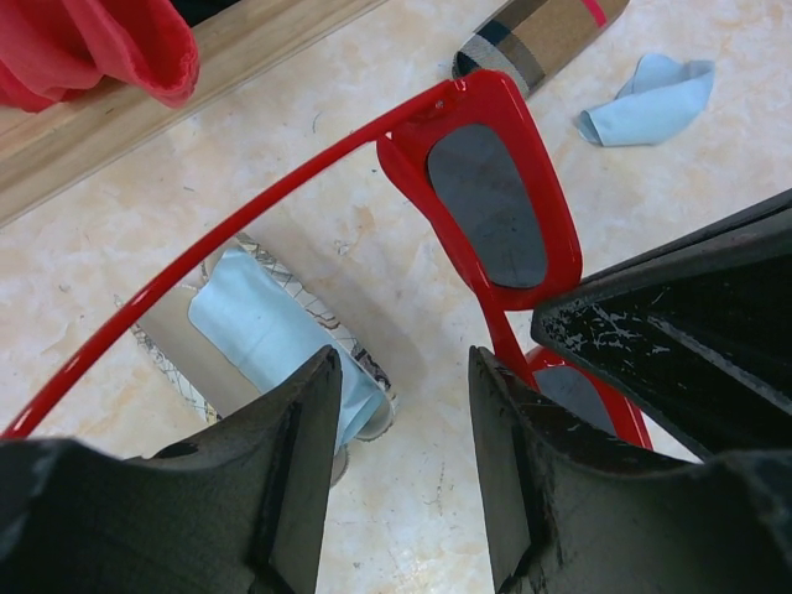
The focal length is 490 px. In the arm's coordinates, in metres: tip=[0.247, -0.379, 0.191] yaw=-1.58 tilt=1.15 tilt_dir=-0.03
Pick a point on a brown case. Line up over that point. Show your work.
Brown case: at (545, 37)
Spot straight below the gripper: (396, 395)
Gap right in the image: about 0.103 m
Gap up in the image: about 0.248 m
Image right, in the arm's axes = (cos(yaw), sin(yaw)) = (cos(-1.58), sin(-1.58)) = (-0.009, -1.000)
Image up, in the arm's axes = (-sin(yaw), cos(yaw)) = (1.000, -0.009)
Move = gap right * image right + gap up * image up = 0.103 * (-0.009, -1.000) + 0.248 * (1.000, -0.009) = (0.247, -0.105) m
New position = tip + move = (0.247, -0.379) + (0.247, -0.105) = (0.494, -0.484) m
Length of the move = sqrt(0.247^2 + (-0.105)^2) = 0.268 m
Lined up already (within 0.02 m)? 0.268 >= 0.02, so no
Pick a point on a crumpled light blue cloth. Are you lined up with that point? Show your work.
Crumpled light blue cloth: at (650, 102)
Spot straight below the gripper: (396, 395)
Gap right in the image: about 0.178 m
Gap up in the image: about 0.205 m
Image right, in the arm's axes = (cos(yaw), sin(yaw)) = (cos(-1.58), sin(-1.58)) = (-0.009, -1.000)
Image up, in the arm's axes = (-sin(yaw), cos(yaw)) = (1.000, -0.009)
Move = gap right * image right + gap up * image up = 0.178 * (-0.009, -1.000) + 0.205 * (1.000, -0.009) = (0.203, -0.180) m
New position = tip + move = (0.247, -0.379) + (0.203, -0.180) = (0.450, -0.559) m
Length of the move = sqrt(0.203^2 + (-0.180)^2) = 0.271 m
Lined up (within 0.02 m)? 0.271 >= 0.02, so no
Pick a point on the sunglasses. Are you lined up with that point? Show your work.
Sunglasses: at (489, 204)
Spot straight below the gripper: (396, 395)
Gap right in the image: about 0.022 m
Gap up in the image: about 0.039 m
Image right, in the arm's axes = (cos(yaw), sin(yaw)) = (cos(-1.58), sin(-1.58)) = (-0.009, -1.000)
Image up, in the arm's axes = (-sin(yaw), cos(yaw)) = (1.000, -0.009)
Move = gap right * image right + gap up * image up = 0.022 * (-0.009, -1.000) + 0.039 * (1.000, -0.009) = (0.039, -0.022) m
New position = tip + move = (0.247, -0.379) + (0.039, -0.022) = (0.286, -0.401) m
Length of the move = sqrt(0.039^2 + (-0.022)^2) = 0.045 m
Lined up (within 0.02 m)? 0.045 >= 0.02, so no
